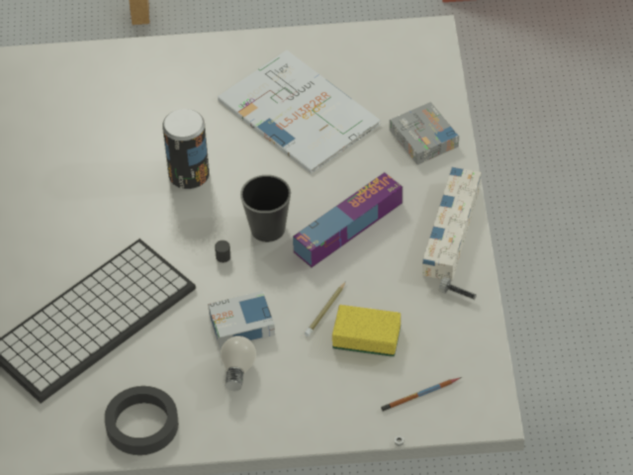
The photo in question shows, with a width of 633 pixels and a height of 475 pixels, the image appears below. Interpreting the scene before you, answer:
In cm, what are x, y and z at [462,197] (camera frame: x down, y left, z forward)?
(-6.2, -22.4, 316.7)

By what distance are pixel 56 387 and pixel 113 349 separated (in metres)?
0.106

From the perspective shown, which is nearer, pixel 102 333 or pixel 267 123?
pixel 102 333

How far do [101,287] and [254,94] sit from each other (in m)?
0.460

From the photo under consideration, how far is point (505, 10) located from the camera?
172.17 inches

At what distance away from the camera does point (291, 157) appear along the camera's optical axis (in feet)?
10.753

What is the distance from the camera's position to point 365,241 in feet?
10.380

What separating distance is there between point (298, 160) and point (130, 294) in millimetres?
368

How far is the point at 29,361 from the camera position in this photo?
3012mm

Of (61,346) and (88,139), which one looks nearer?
(61,346)

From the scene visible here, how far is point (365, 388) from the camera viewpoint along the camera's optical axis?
298.7cm

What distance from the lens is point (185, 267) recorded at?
3.140 meters

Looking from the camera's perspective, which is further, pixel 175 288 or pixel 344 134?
pixel 344 134

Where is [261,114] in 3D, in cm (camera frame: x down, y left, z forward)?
(-19.9, 8.9, 332.9)

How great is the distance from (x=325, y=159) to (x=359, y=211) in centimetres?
15.3

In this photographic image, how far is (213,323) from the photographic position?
304.8 centimetres

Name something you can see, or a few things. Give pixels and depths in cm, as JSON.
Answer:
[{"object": "book", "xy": [299, 111], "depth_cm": 333.2}, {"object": "box", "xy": [347, 220], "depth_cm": 313.9}]

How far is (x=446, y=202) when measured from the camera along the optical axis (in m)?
3.162
